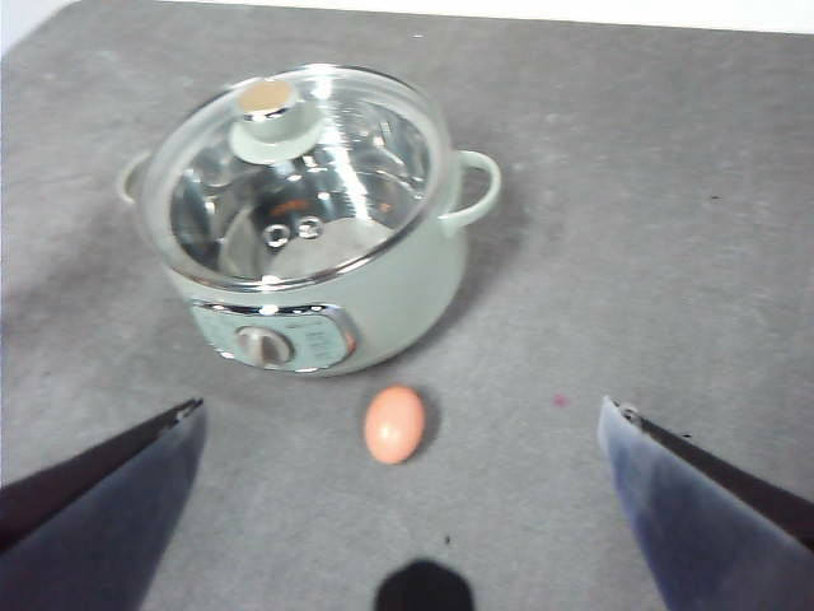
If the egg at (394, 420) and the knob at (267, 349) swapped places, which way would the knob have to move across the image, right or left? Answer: right
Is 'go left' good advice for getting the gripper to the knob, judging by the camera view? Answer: yes
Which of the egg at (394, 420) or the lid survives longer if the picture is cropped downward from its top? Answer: the egg
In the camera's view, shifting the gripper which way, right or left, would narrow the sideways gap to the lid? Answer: left
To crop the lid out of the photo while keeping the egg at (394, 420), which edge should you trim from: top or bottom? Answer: top
